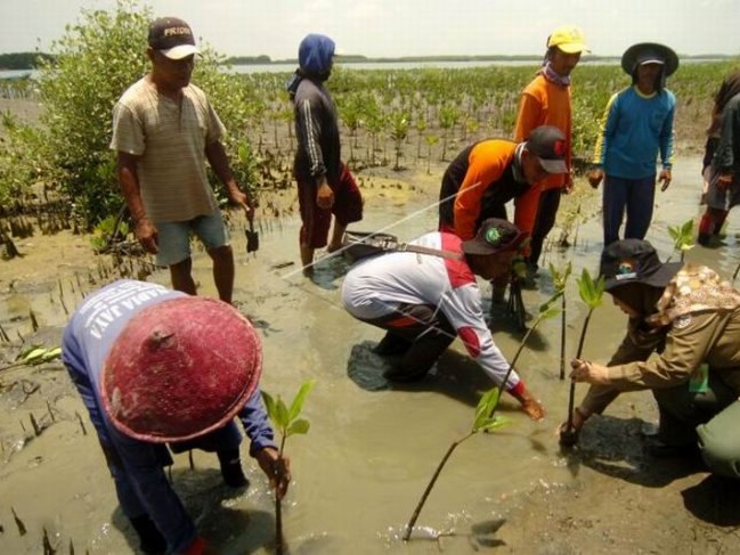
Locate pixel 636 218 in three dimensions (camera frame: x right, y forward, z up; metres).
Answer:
(2.17, 4.30, 0.48)

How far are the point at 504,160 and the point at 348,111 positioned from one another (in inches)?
283

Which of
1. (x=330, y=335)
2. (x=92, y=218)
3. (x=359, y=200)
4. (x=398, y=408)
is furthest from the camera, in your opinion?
(x=92, y=218)

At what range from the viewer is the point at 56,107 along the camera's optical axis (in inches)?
224

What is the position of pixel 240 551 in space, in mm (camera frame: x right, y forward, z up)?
(-513, 2124, -1081)

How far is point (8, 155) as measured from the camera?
6.20 m

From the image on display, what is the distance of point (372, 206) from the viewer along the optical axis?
661cm

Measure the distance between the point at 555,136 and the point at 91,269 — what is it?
3910mm

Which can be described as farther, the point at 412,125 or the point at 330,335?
the point at 412,125

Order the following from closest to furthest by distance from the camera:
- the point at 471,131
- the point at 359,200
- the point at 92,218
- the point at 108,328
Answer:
the point at 108,328 < the point at 359,200 < the point at 92,218 < the point at 471,131

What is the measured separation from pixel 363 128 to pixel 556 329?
359 inches

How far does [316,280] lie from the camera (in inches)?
182

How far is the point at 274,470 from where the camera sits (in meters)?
1.79

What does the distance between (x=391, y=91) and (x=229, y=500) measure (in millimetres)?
18567

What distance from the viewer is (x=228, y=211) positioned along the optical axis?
625 cm

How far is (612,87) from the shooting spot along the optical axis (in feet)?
68.4

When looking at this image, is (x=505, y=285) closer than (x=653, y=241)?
Yes

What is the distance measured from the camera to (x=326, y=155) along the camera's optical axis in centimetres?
420

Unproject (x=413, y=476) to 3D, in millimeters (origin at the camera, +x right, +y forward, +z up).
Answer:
(201, 2475, -924)

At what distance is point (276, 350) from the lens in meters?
3.58

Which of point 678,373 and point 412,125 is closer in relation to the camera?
point 678,373

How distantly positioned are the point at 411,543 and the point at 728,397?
1.49 meters

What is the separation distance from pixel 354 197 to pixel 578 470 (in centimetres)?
296
